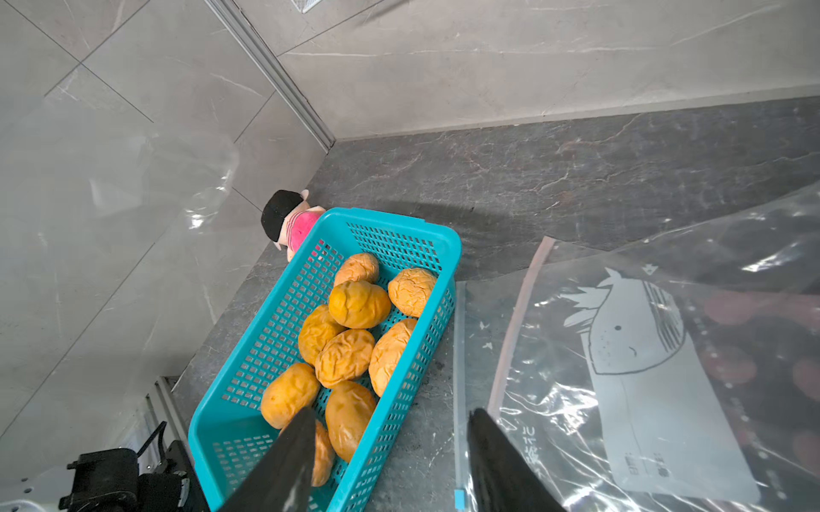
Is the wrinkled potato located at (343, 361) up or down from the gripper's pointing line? Down
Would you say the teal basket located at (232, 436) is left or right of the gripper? Left
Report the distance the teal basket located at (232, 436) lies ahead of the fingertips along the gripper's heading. 0.177 m
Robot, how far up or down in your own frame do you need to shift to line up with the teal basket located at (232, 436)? Down 0.281 m
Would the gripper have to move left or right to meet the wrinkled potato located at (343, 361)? Left
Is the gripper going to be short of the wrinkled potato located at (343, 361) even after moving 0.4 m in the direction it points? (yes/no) No
